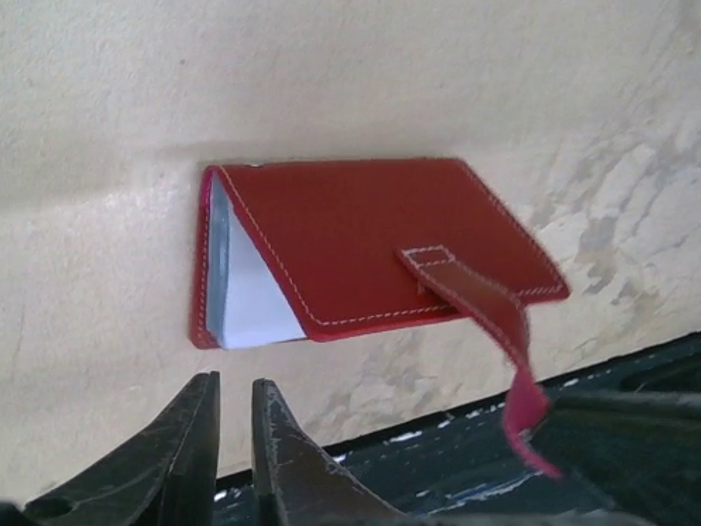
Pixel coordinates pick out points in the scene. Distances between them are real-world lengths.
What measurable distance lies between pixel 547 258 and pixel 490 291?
4.7 centimetres

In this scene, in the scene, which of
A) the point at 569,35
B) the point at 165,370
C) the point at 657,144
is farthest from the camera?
the point at 657,144

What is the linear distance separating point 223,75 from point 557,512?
1.183 ft

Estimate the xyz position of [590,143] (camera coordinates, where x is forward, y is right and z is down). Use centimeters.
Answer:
(30.4, 11.1, -5.6)

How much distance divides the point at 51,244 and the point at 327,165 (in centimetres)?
10.3

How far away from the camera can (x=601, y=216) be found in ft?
1.08

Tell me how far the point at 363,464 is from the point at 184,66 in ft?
0.71

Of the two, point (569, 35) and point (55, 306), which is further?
point (569, 35)

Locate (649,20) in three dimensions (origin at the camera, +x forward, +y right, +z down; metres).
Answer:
(0.290, 0.130, -0.107)

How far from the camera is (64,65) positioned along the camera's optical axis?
178 mm

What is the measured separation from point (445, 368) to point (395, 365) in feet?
0.10

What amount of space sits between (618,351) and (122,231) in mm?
311

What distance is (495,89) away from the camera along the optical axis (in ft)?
0.86

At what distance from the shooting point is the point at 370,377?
0.30 meters

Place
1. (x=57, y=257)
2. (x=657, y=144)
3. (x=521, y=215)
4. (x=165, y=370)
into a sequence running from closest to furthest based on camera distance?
(x=57, y=257) → (x=165, y=370) → (x=521, y=215) → (x=657, y=144)

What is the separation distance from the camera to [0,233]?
18.6 centimetres

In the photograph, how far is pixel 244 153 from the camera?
0.22 metres

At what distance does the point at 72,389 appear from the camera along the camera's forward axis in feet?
0.72

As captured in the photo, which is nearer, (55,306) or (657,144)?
(55,306)

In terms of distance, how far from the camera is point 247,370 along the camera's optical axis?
258 mm

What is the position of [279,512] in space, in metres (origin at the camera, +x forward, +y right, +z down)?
(0.069, -0.008, 0.029)

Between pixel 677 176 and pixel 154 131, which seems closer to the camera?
pixel 154 131

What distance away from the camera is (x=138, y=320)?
0.22 metres
